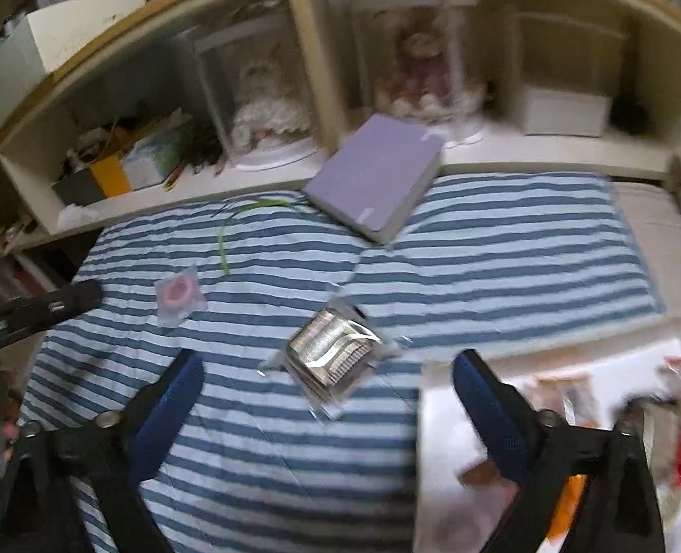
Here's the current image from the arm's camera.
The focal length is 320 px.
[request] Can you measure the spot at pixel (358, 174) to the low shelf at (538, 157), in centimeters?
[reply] 24.9 cm
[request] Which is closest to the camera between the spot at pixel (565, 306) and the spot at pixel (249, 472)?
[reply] the spot at pixel (249, 472)
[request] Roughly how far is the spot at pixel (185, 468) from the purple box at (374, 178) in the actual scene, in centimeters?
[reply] 31.7 cm
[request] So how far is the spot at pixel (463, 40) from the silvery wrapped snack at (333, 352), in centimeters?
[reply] 38.6 cm
